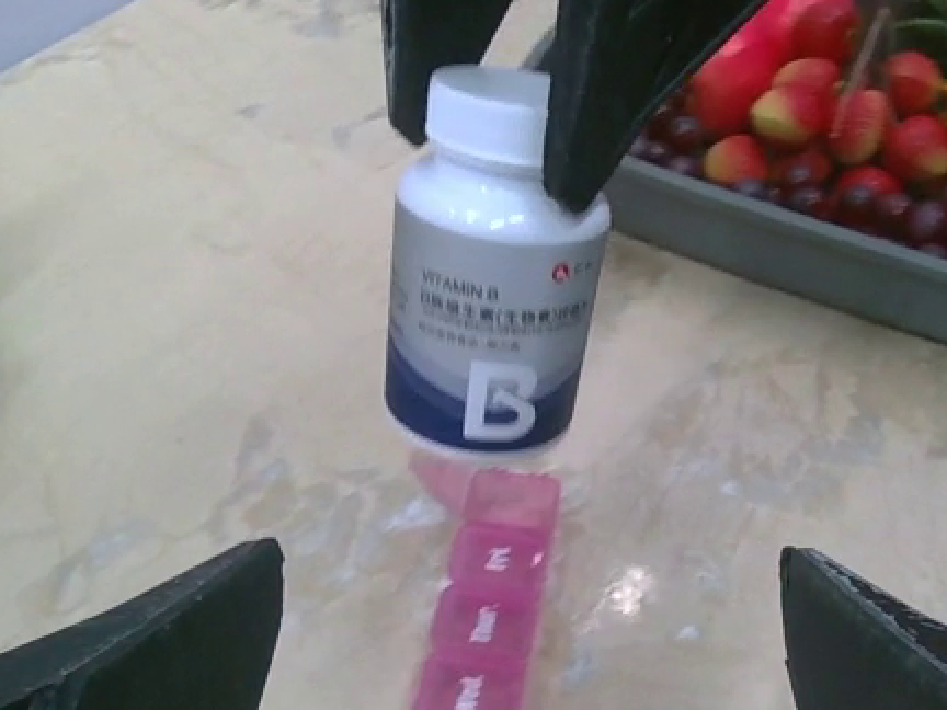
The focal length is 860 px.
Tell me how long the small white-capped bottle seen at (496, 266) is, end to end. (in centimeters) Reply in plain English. The actual length of the small white-capped bottle seen at (496, 266) is close to 8.9 centimeters.
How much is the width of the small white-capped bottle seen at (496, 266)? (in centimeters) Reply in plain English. Side to side, the width of the small white-capped bottle seen at (496, 266) is about 4.6 centimeters.
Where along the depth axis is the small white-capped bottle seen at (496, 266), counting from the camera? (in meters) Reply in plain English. Seen from the camera, the small white-capped bottle seen at (496, 266) lies at a depth of 0.182 meters.
